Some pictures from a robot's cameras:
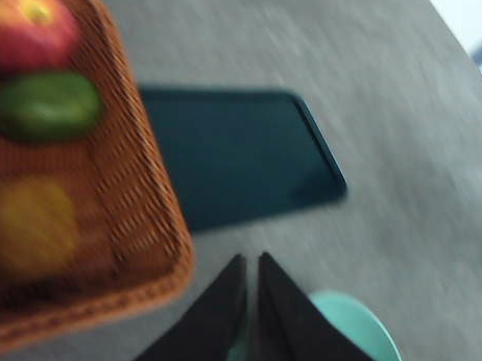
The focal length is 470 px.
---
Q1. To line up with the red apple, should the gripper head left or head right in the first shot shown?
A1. left

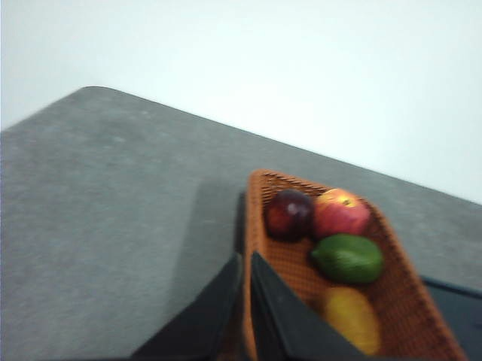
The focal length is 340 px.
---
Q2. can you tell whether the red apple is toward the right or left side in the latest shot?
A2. right

